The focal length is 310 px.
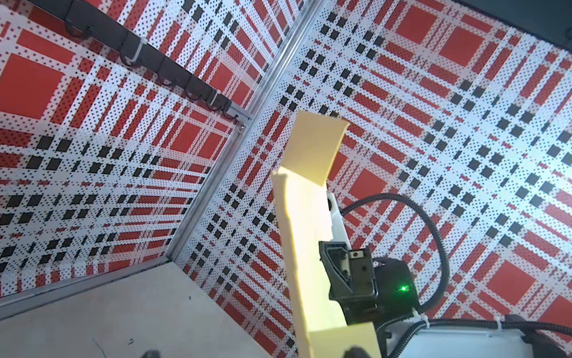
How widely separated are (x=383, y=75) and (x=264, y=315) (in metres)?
0.680

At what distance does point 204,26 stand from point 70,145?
301 millimetres

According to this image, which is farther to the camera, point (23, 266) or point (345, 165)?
point (345, 165)

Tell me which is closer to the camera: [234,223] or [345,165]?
[345,165]

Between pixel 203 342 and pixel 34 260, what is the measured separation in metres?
0.379

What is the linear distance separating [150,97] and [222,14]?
0.200 meters

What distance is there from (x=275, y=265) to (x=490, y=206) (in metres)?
0.534

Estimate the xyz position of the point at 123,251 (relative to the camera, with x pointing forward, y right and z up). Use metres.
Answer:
(0.749, -0.409, -0.170)

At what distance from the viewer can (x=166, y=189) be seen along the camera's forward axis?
30.40 inches

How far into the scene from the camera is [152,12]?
456mm

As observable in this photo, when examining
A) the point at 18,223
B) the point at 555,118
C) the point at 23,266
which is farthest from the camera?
the point at 555,118

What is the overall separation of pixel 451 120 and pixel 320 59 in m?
0.353

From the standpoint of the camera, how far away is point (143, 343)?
1.904 ft

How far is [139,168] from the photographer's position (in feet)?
2.104

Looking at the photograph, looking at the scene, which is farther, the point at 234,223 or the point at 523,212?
the point at 234,223

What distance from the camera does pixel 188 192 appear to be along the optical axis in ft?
2.837

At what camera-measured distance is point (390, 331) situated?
0.463 meters

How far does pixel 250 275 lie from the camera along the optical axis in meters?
0.896

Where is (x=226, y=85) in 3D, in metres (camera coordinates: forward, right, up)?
(0.733, -0.142, 0.203)

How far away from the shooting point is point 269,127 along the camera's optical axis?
0.898 m

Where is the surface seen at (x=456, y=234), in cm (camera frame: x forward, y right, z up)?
(78.4, 39.7, -12.3)

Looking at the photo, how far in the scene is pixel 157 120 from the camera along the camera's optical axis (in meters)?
0.600

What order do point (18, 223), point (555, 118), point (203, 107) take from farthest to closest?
point (555, 118), point (203, 107), point (18, 223)
